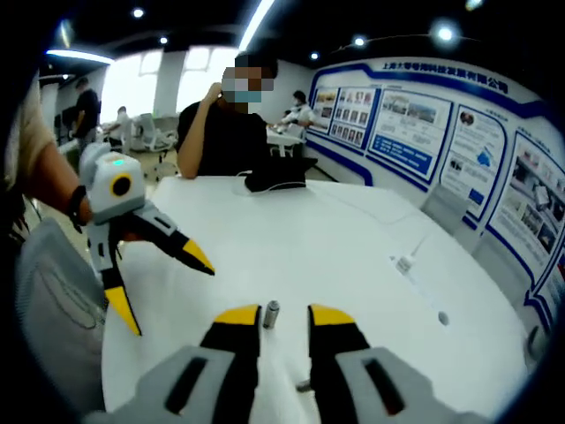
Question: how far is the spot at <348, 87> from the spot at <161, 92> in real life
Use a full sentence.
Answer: A straight line from the spot at <161, 92> to the spot at <348, 87> would be 4.07 metres long.

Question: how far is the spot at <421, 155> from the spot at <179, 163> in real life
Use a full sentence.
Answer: A straight line from the spot at <179, 163> to the spot at <421, 155> would be 2.36 metres long.

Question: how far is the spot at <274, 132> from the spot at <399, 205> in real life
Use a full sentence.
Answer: A straight line from the spot at <399, 205> to the spot at <274, 132> would be 1.97 metres long.

